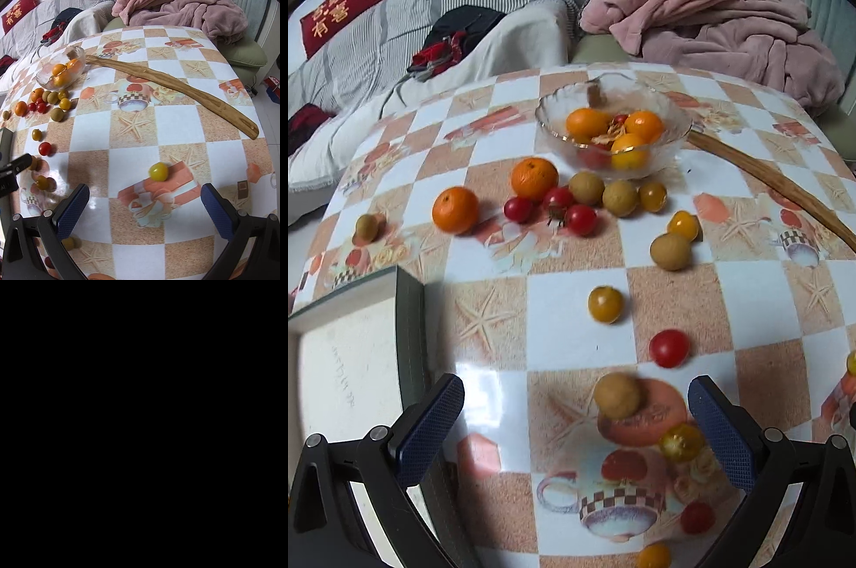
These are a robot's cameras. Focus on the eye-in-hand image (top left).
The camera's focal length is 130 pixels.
Prompt: In this image, which is closer: the long wooden stick at (169, 82) or the lone yellow tomato at (158, 171)?
Response: lone yellow tomato

Prompt: Estimate the true distance between the long wooden stick at (169, 82) and the lone yellow tomato at (158, 171). Answer in meters. Leave out the unit.
Response: 0.146

Prompt: how wide would u say the lone yellow tomato at (158, 171) is
Answer in meters. Leave out the unit.
Response: 0.024

